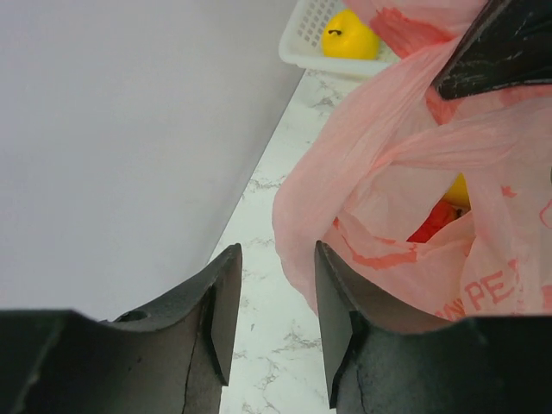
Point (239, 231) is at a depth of 60.4 cm.
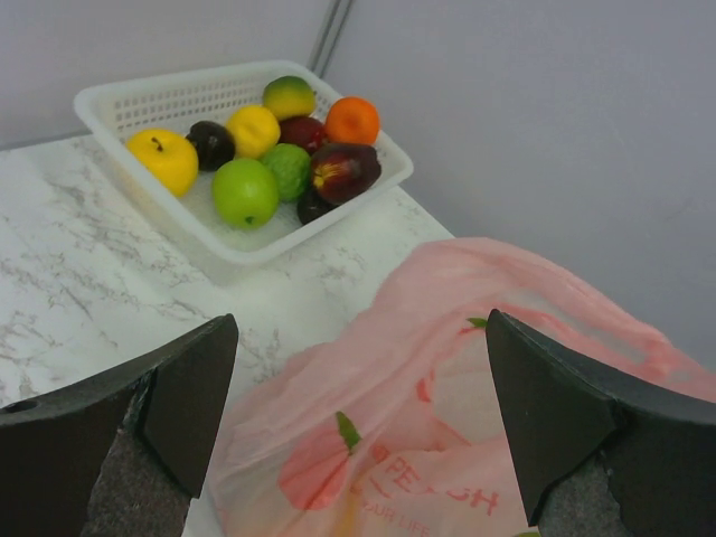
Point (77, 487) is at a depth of 6.8 cm.
